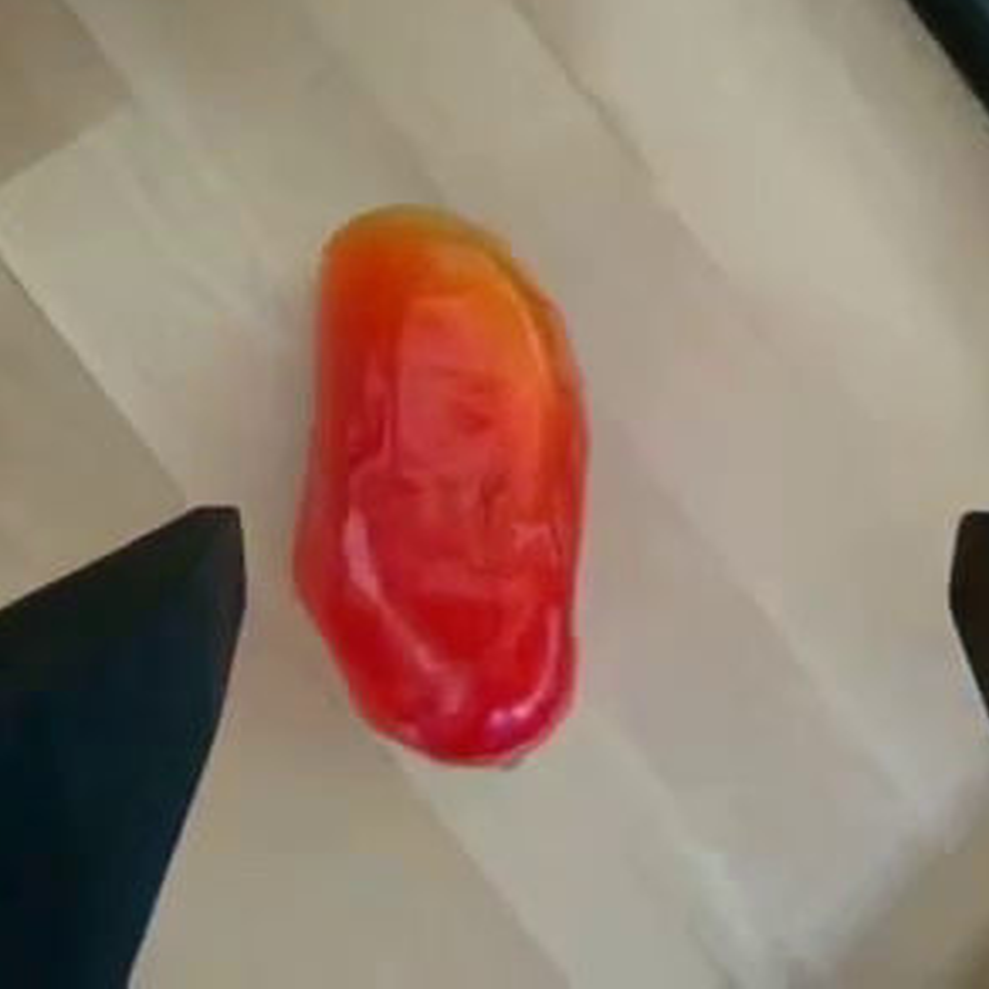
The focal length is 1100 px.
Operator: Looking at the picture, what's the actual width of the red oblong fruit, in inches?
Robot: ~2.3 in
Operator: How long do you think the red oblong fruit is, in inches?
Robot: ~4.3 in
